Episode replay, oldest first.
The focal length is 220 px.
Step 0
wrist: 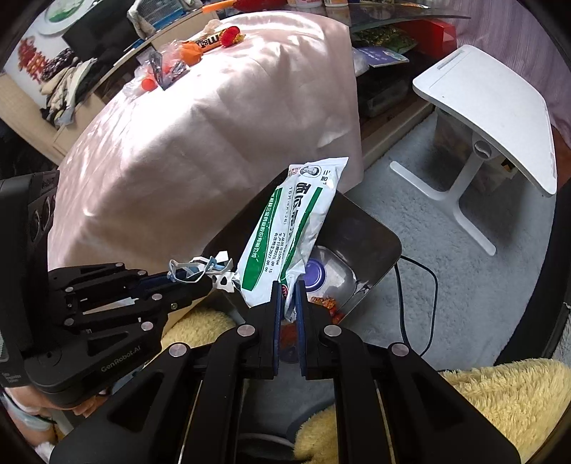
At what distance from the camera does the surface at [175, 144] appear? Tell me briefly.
About 18.0 cm.
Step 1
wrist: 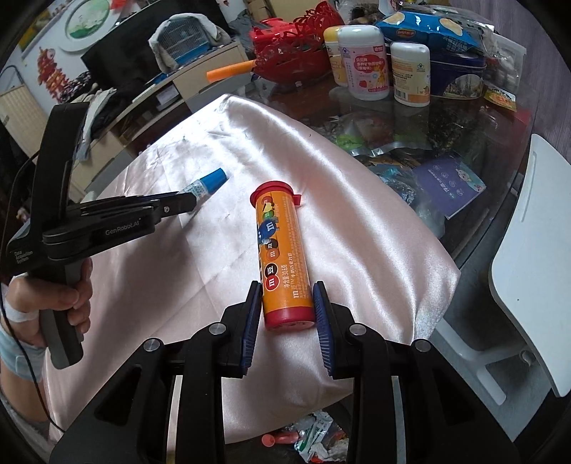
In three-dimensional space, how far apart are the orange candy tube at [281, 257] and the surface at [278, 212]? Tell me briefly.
They're about 3.2 cm apart.
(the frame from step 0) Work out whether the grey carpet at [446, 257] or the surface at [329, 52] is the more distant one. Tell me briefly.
That's the grey carpet at [446, 257].
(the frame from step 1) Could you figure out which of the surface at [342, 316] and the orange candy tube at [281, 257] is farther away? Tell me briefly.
It would be the orange candy tube at [281, 257].
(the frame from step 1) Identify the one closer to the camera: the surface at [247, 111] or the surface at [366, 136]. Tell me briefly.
the surface at [247, 111]
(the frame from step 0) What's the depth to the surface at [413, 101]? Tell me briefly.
It's 51.2 cm away.
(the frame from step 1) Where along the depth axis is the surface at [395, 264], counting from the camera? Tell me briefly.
Maybe 11.3 cm.
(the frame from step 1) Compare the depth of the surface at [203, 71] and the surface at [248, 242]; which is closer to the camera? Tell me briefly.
Going with the surface at [248, 242].
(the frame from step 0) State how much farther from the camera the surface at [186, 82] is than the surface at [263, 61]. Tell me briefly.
Around 2.7 cm, I think.
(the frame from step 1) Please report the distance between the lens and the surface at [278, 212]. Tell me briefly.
Roughly 13.6 cm from the viewpoint.
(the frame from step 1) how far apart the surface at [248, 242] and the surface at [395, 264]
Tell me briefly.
I get 10.7 cm.
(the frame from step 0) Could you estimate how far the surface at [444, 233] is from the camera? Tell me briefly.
The depth is 41.6 cm.
